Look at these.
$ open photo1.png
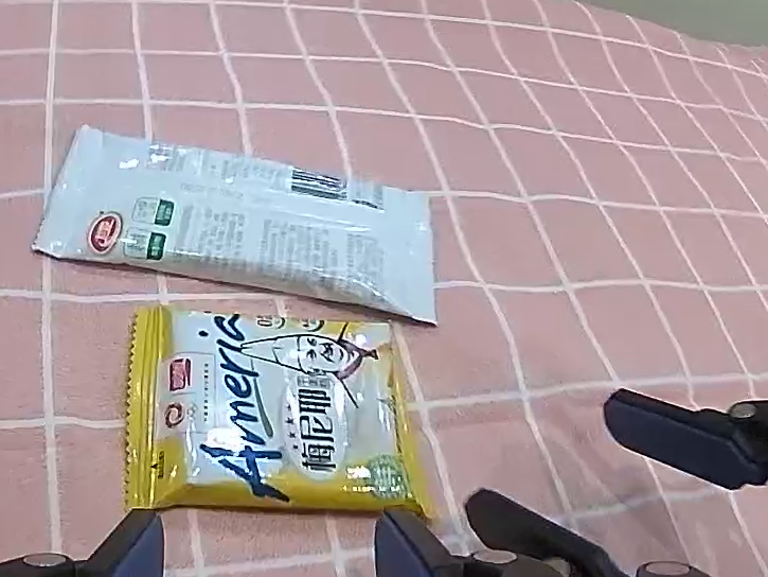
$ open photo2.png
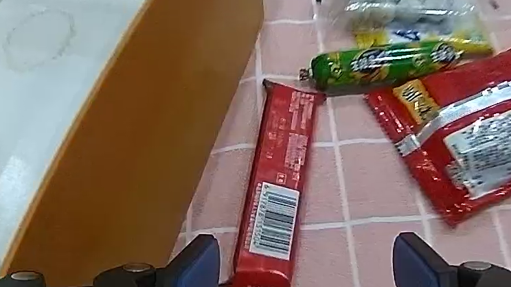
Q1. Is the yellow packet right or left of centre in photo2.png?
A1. right

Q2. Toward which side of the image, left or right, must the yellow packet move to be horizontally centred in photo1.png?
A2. right

